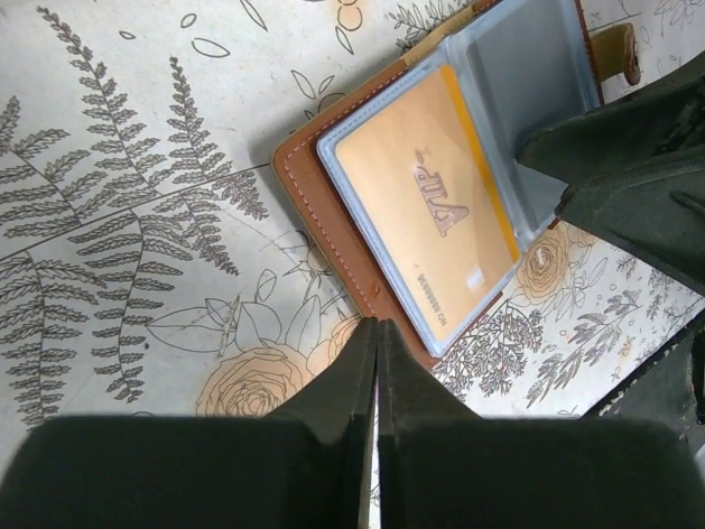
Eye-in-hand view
Distance from the claw tips to the yellow card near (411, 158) is estimated at 2.2in.
